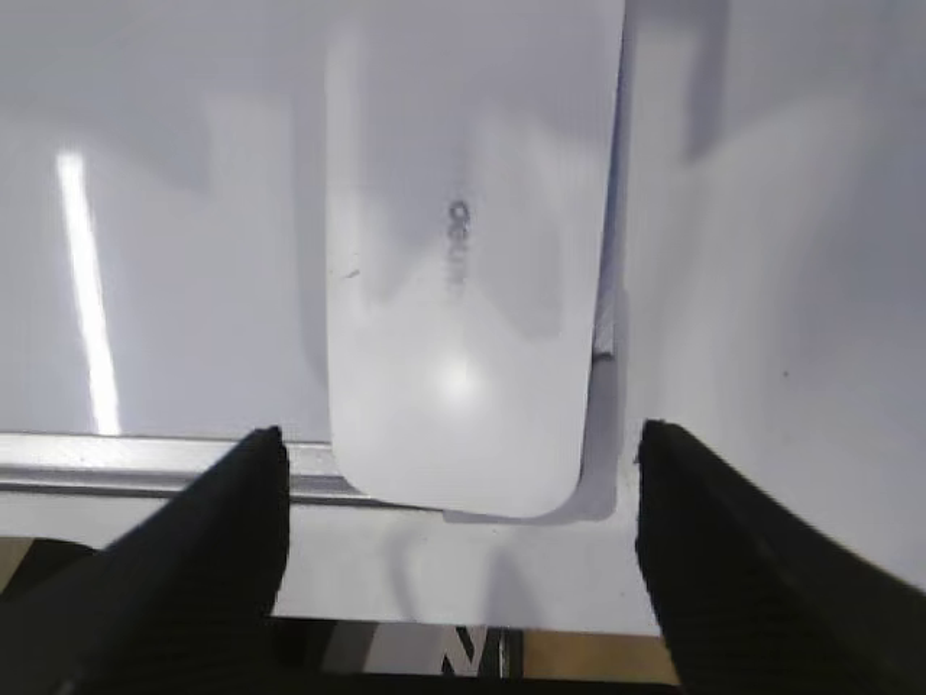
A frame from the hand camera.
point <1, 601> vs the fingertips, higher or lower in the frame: lower
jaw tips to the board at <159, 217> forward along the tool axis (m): 0.10
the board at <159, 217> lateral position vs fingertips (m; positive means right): -0.08
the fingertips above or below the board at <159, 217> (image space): below
